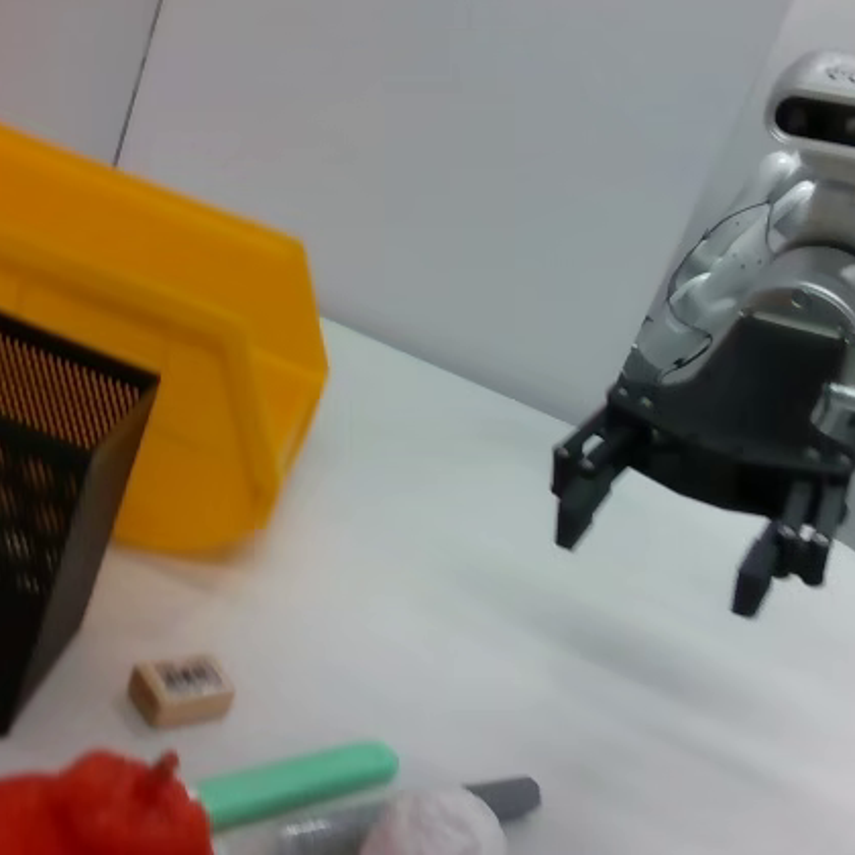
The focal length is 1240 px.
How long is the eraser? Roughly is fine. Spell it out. four centimetres
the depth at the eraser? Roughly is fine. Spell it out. forty-four centimetres
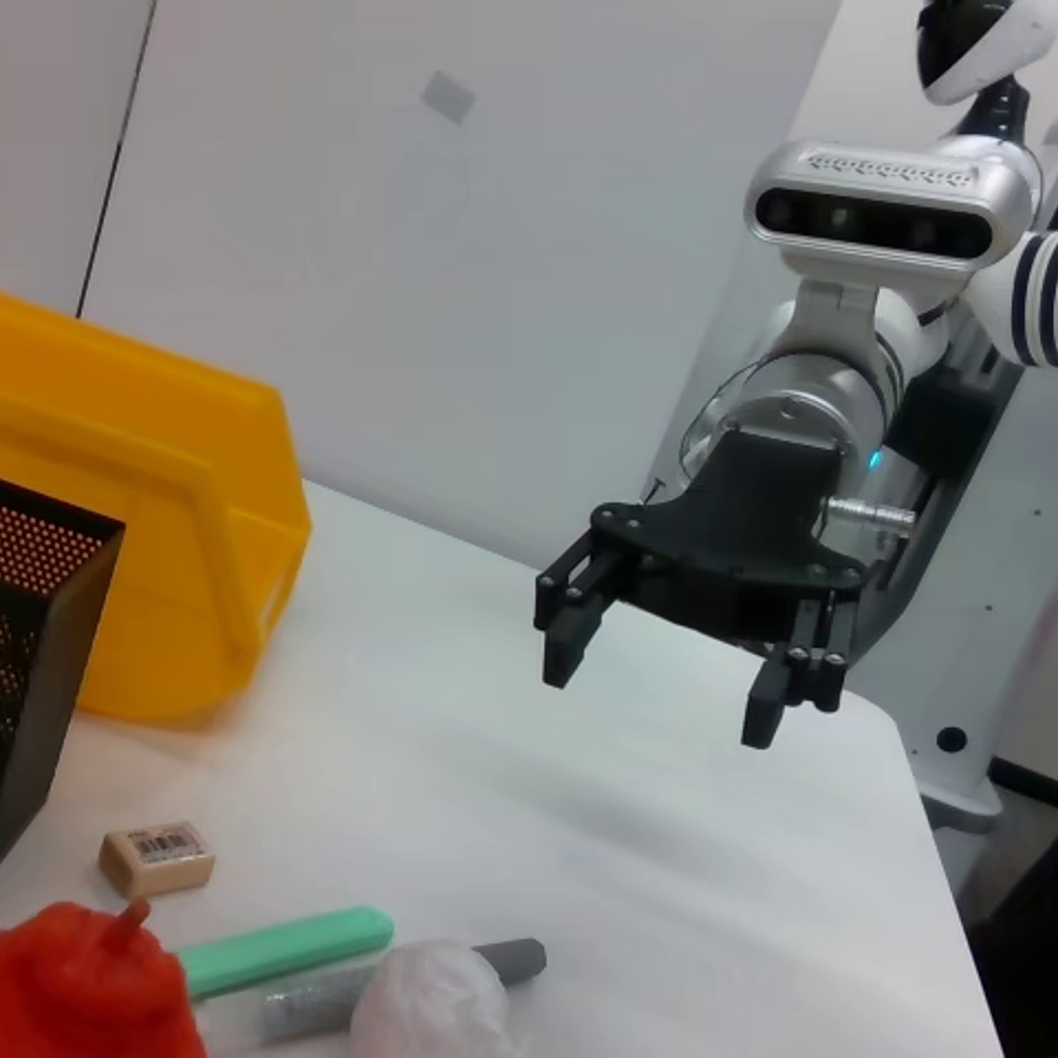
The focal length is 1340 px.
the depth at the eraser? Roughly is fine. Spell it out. forty-four centimetres
